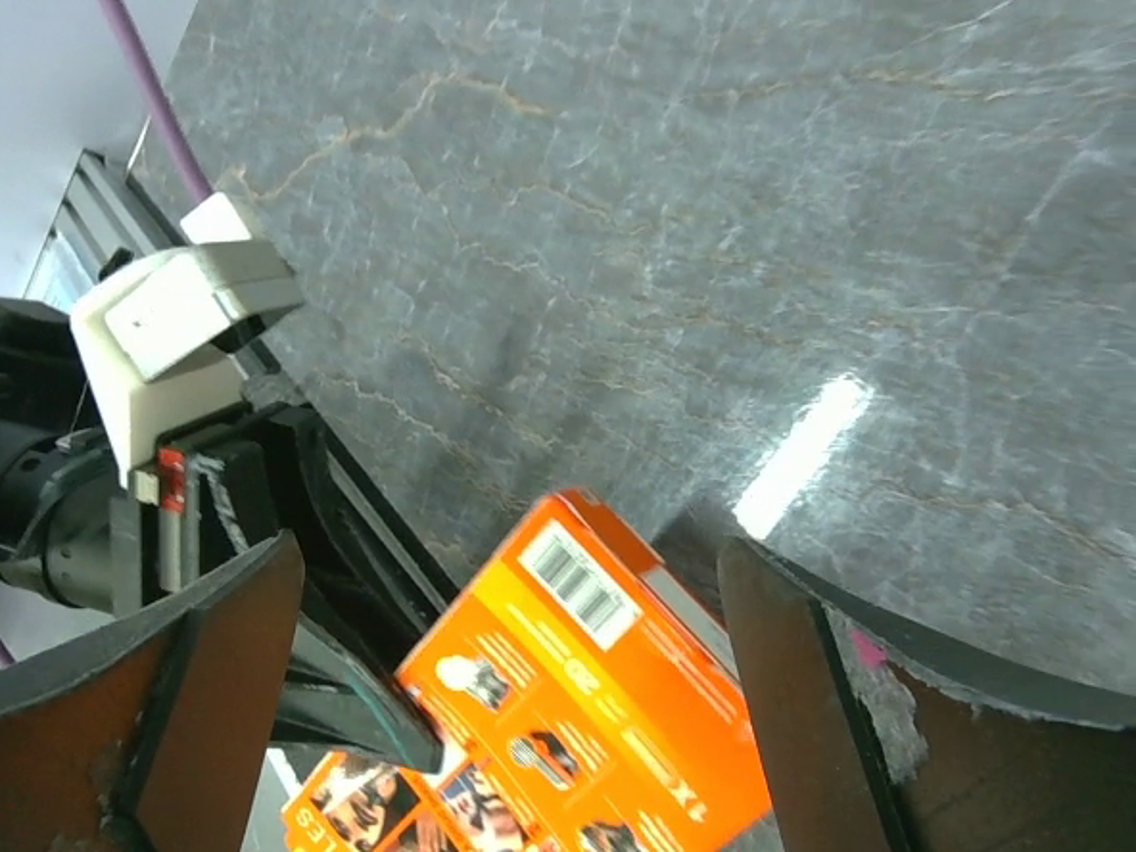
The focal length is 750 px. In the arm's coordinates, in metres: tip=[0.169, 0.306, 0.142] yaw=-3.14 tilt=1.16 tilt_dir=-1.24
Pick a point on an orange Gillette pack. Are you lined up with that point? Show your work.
Orange Gillette pack: pixel (601, 770)
Spot straight below the gripper: (741, 566)
Offset right in the picture ~ -0.026 m
Offset up in the picture ~ -0.059 m
Picture right, in the arm's axes = (cos(yaw), sin(yaw)) = (cos(-3.14), sin(-3.14)) = (-1.000, -0.002)
Picture up, in the arm's axes = (-sin(yaw), cos(yaw)) = (0.002, -1.000)
Move = offset right * picture right + offset up * picture up = -0.026 * (-1.000, -0.002) + (-0.059) * (0.002, -1.000) = (0.026, 0.059) m
Goal = tip + move = (0.169, 0.306) + (0.026, 0.059) = (0.195, 0.365) m
Distance to move = sqrt(0.026**2 + 0.059**2) = 0.064 m
Lined up (within 0.02 m)? 0.064 >= 0.02, so no
